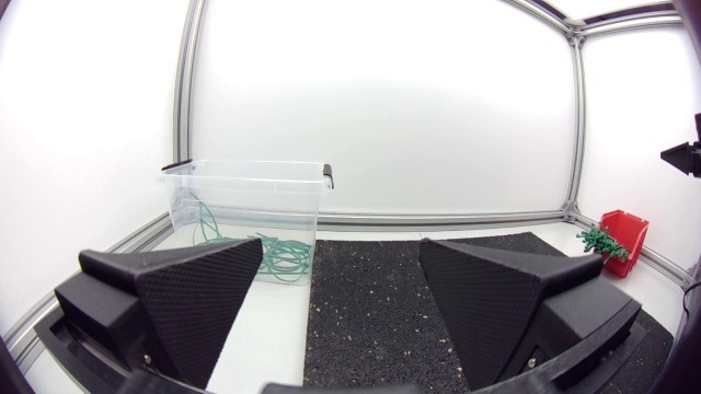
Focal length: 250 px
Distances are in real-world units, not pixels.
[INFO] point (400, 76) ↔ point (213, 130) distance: 50.7 cm
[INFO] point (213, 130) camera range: 58.7 cm
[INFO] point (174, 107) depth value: 51.8 cm
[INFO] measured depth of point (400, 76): 58.3 cm
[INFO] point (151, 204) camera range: 45.3 cm
